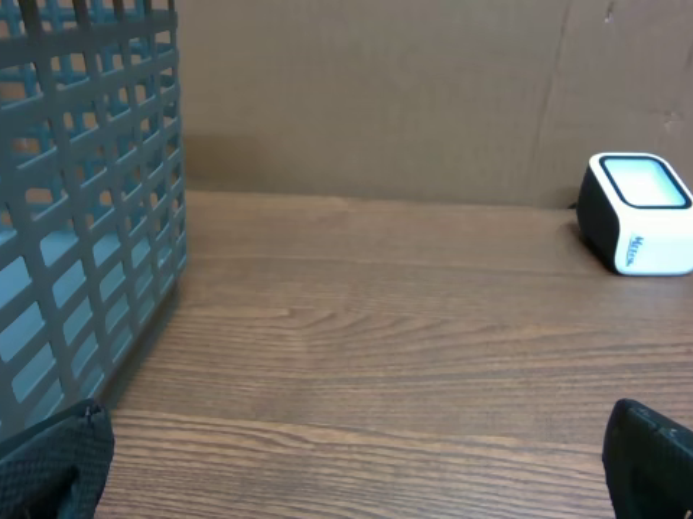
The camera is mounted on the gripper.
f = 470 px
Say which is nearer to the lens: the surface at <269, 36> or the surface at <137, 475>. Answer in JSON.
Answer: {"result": "surface at <137, 475>"}
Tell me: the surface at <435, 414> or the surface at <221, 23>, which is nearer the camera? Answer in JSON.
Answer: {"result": "surface at <435, 414>"}
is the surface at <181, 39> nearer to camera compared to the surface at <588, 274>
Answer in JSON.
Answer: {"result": false}
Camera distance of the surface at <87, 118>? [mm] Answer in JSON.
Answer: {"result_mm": 244}
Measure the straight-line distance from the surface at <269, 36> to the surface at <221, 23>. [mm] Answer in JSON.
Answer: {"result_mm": 58}
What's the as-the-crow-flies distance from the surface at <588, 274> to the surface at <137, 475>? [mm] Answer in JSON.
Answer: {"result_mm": 424}
